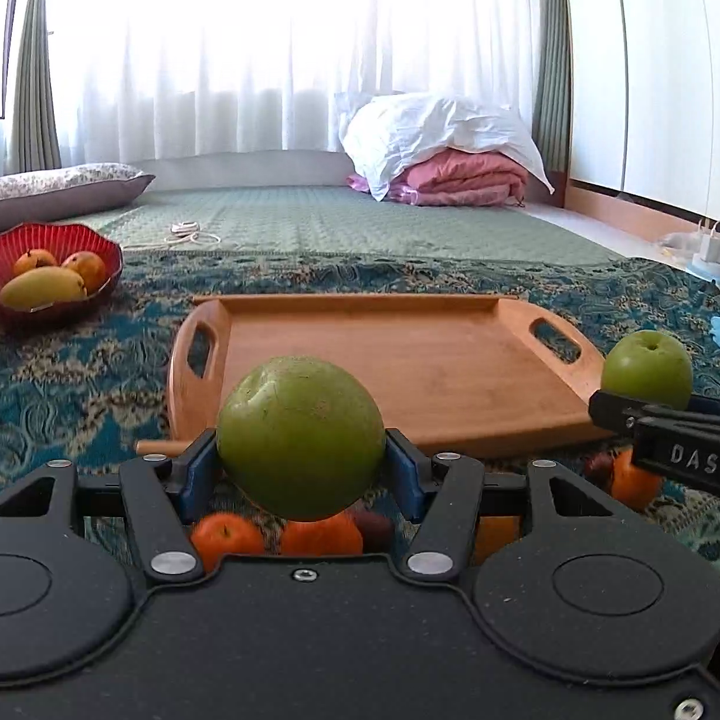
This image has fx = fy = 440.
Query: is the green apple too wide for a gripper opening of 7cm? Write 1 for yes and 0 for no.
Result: 0
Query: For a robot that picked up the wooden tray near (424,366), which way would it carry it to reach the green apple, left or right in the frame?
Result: left
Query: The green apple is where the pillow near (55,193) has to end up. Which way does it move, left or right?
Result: right
